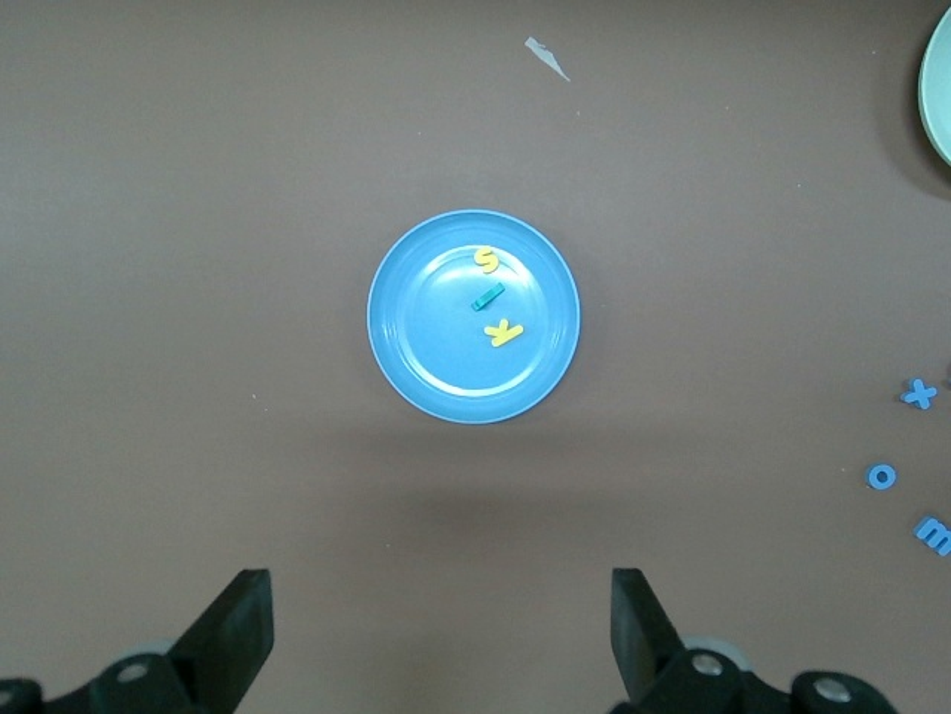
In order to align with the blue plate at (431, 363), should the arm translate left or right?
[A] left [B] right
-> [A] left
Tell me how much farther the gripper must advance to line up with the blue plate at (431, 363).
[A] 67.7 centimetres [B] 115.9 centimetres [C] 39.5 centimetres
-> [C] 39.5 centimetres
